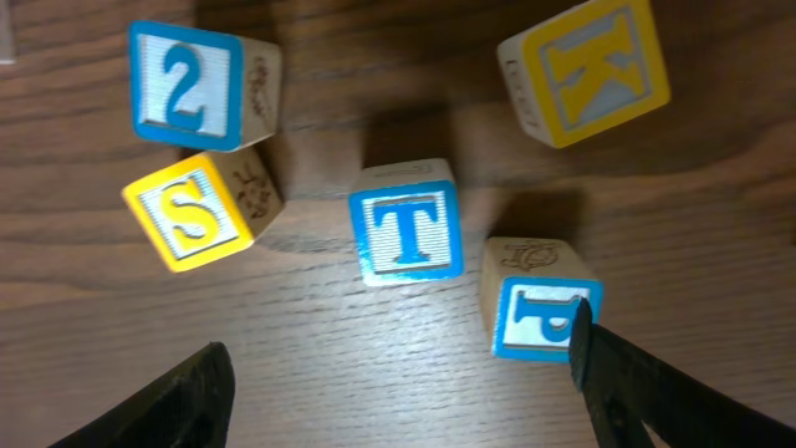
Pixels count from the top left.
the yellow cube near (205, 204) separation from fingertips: 0.069 meters
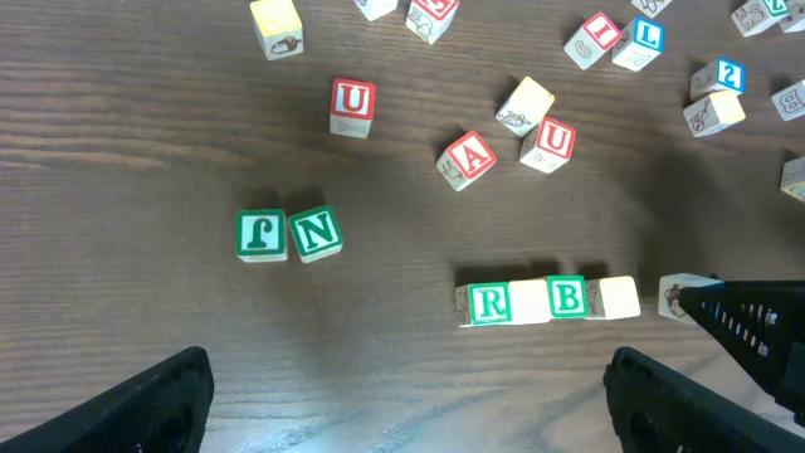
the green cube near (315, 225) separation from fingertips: 0.186 meters
